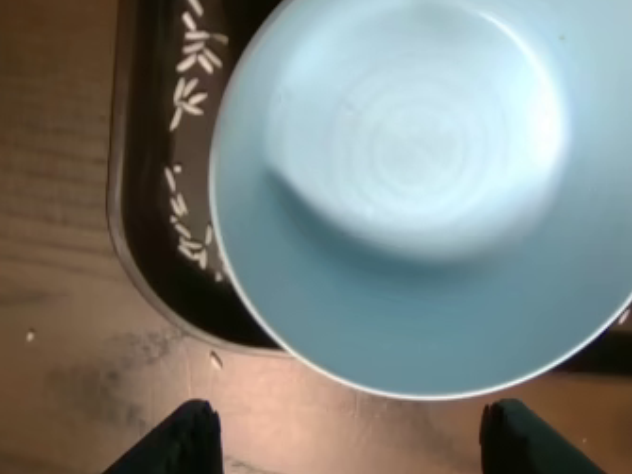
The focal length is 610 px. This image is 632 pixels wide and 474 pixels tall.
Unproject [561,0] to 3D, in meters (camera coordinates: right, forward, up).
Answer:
(0.062, 0.149, 0.059)

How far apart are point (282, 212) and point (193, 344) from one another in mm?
58

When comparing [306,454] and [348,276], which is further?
[306,454]

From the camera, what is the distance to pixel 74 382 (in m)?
0.210

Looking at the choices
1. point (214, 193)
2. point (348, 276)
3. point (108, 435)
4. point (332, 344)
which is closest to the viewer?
point (214, 193)

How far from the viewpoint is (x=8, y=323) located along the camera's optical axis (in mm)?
200

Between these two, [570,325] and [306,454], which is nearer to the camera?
[570,325]

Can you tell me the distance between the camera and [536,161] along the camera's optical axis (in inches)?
7.58

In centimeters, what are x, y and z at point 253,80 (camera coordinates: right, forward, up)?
(-1.4, 13.9, 3.6)

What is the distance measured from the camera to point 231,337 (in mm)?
196

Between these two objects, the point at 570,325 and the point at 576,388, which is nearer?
the point at 570,325

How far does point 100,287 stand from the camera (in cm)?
19.9

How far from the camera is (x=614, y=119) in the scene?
0.539ft

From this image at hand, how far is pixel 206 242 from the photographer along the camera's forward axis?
0.632ft

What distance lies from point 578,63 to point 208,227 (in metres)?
0.119

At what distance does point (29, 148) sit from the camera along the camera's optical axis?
0.594 feet

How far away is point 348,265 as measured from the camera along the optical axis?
0.193 m

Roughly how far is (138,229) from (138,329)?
0.040 m

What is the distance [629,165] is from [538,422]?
10.9 centimetres

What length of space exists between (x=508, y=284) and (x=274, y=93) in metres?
0.092

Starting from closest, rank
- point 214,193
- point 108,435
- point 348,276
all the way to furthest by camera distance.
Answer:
point 214,193
point 348,276
point 108,435

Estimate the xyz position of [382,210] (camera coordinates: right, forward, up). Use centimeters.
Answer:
(2.1, 19.4, 0.8)

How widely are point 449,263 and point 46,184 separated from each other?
12.7cm
